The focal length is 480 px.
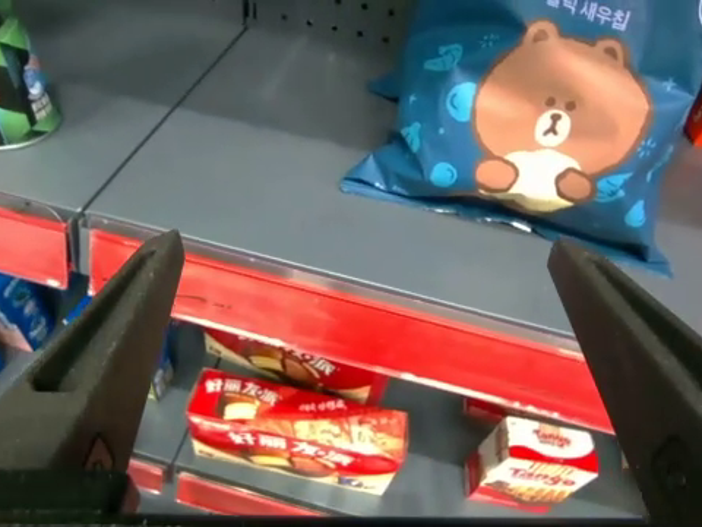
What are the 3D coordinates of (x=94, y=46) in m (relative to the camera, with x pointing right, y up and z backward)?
(-0.205, 0.173, -0.373)

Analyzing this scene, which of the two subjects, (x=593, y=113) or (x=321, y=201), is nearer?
(x=593, y=113)

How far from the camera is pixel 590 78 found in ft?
0.761

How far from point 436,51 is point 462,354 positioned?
0.163 m

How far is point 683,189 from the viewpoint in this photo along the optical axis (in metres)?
0.361

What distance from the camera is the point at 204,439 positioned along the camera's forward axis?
0.537 m

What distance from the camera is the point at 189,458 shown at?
1.889ft

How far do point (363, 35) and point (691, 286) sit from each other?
0.313 metres

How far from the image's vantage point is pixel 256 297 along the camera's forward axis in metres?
0.262

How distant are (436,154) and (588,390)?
149 mm

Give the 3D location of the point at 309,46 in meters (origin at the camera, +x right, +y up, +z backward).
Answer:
(-0.037, 0.191, -0.419)

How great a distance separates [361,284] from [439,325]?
0.046 metres

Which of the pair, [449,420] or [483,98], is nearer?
[483,98]

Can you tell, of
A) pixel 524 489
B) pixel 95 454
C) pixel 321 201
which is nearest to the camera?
pixel 95 454

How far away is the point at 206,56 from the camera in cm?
38.5

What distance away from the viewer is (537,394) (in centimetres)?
26.2

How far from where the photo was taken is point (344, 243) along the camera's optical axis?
0.271m

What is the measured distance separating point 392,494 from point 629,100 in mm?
499

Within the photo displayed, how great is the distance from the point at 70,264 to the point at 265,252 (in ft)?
0.396

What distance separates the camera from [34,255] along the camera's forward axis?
274 mm

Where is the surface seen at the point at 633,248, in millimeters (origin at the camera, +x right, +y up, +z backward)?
(170, 9, -294)

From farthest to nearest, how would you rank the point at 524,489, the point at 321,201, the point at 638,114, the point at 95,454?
the point at 524,489, the point at 321,201, the point at 638,114, the point at 95,454

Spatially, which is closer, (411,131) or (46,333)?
(411,131)
